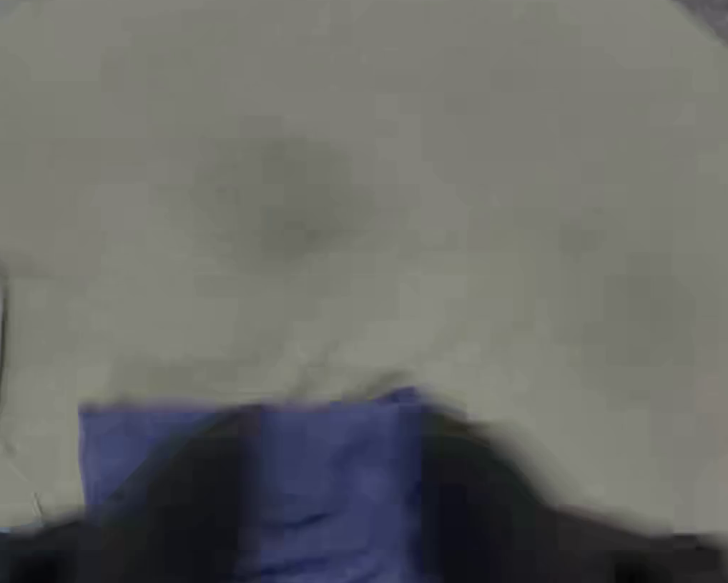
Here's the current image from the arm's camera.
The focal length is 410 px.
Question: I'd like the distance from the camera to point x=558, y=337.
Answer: Approx. 41.1 cm

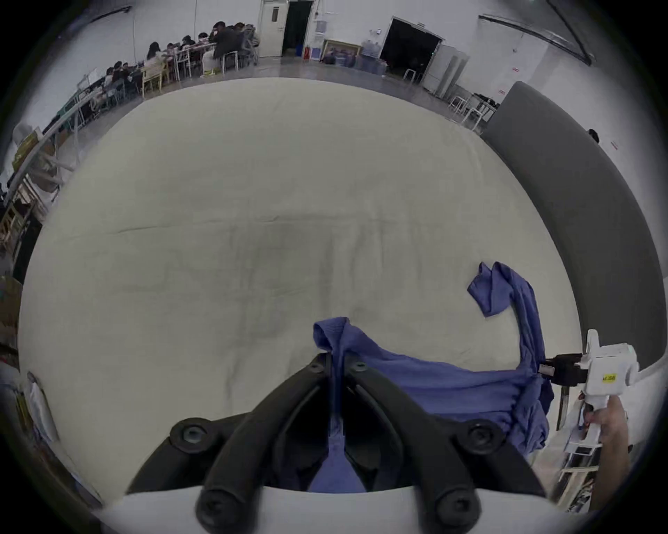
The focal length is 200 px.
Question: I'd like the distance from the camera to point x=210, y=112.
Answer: Approx. 38.2 cm

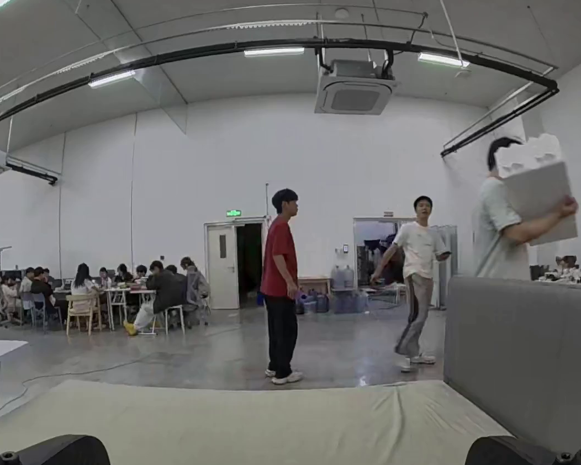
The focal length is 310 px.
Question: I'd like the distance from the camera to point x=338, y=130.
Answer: Approx. 741.8 cm

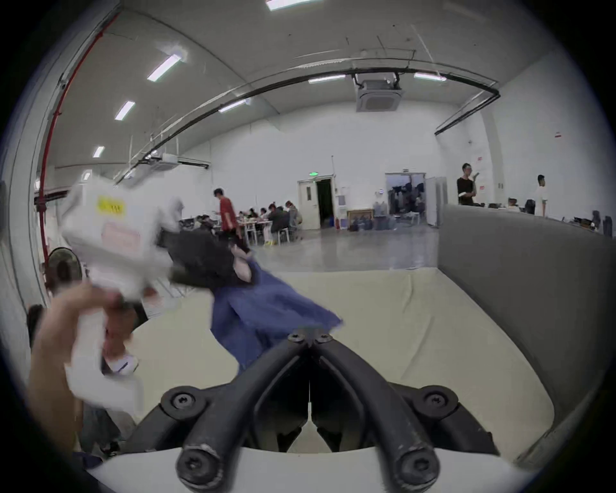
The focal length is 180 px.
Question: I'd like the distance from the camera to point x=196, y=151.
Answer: Approx. 765.8 cm

